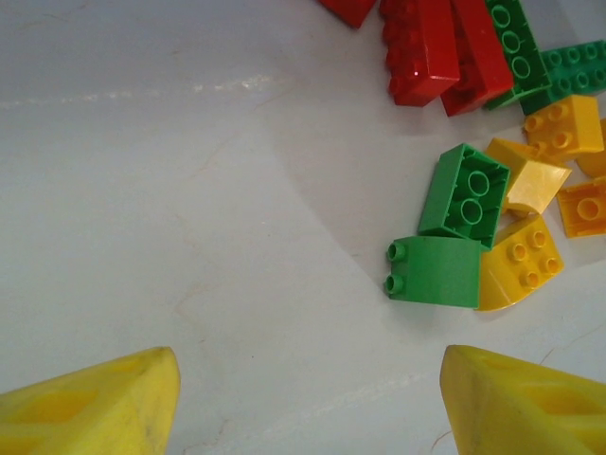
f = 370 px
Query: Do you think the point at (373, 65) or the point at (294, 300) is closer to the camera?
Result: the point at (294, 300)
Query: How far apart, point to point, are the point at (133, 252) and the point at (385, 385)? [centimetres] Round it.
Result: 13 centimeters
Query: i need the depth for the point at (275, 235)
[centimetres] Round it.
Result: 18 centimeters
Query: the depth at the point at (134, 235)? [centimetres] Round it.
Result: 16 centimeters
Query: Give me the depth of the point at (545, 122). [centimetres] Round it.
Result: 22 centimeters
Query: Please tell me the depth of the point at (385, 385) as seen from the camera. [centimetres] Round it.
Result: 18 centimeters
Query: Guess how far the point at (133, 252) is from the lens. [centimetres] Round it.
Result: 16 centimeters
